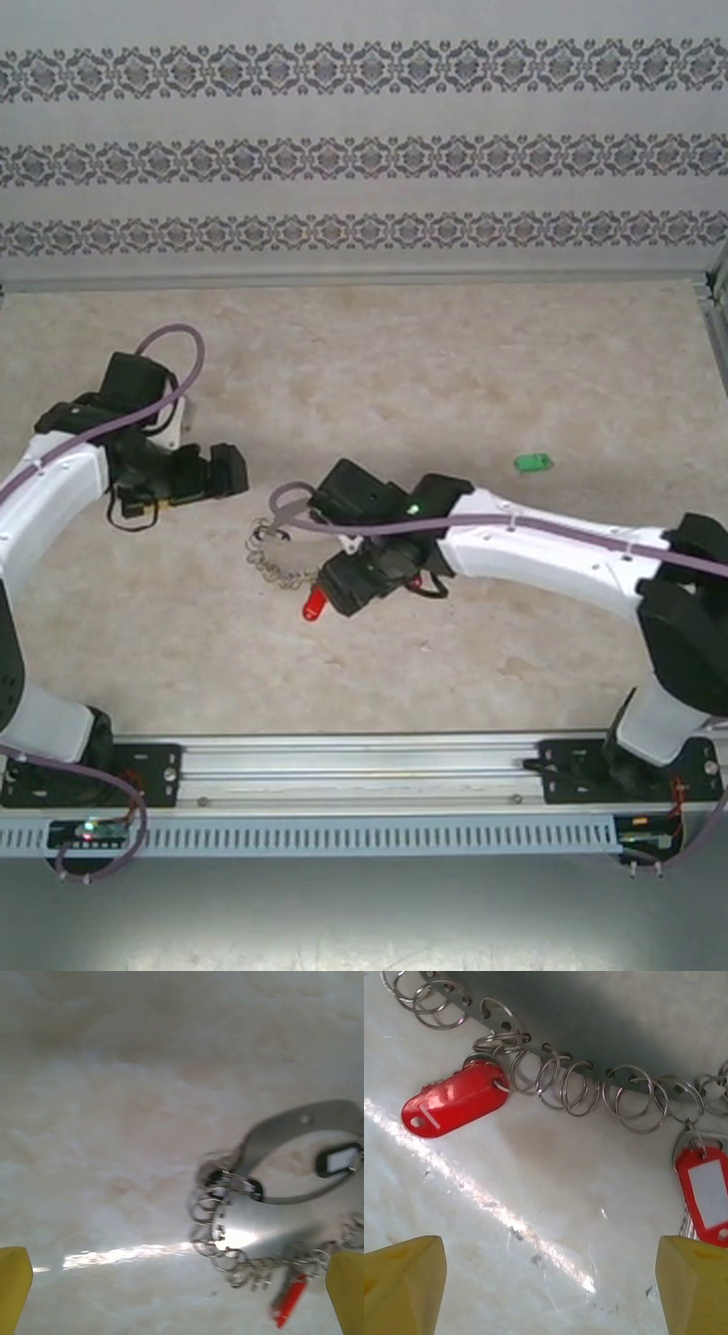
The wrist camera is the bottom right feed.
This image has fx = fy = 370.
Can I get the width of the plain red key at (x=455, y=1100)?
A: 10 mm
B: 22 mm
B

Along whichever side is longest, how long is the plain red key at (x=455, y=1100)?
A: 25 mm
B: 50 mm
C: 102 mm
B

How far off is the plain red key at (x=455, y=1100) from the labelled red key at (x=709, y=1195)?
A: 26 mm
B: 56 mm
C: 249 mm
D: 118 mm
D

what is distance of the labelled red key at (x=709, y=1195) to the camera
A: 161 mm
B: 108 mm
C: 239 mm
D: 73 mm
A

